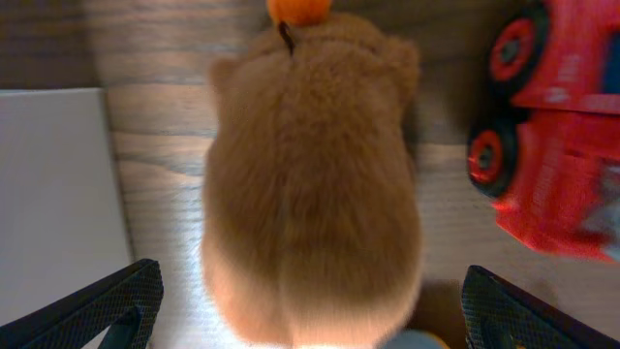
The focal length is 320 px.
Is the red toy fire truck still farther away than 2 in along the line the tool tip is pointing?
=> nope
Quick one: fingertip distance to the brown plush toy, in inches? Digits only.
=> 0.9
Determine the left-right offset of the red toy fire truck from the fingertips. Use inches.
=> right by 3.2
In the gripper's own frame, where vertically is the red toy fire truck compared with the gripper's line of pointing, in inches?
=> up by 1.3
